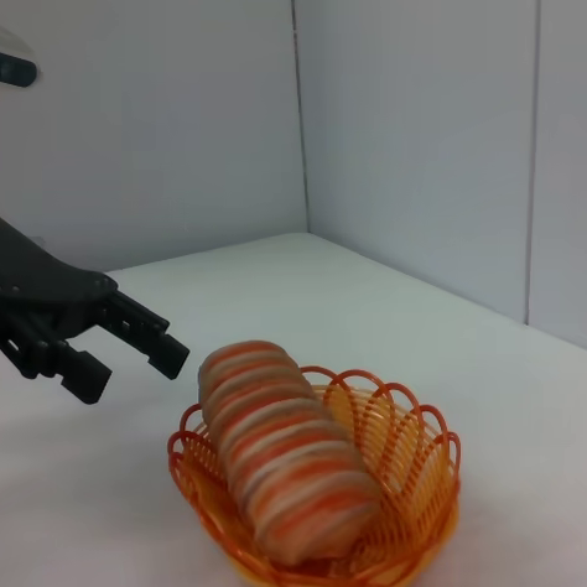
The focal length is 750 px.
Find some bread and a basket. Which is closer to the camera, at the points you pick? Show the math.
Bread: at (300, 484), depth ≈ 33.8 cm
Basket: at (401, 437), depth ≈ 41.6 cm
Depths: 33.8 < 41.6
Answer: bread
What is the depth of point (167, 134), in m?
0.85
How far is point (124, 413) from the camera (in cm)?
53.6
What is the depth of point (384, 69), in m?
0.73
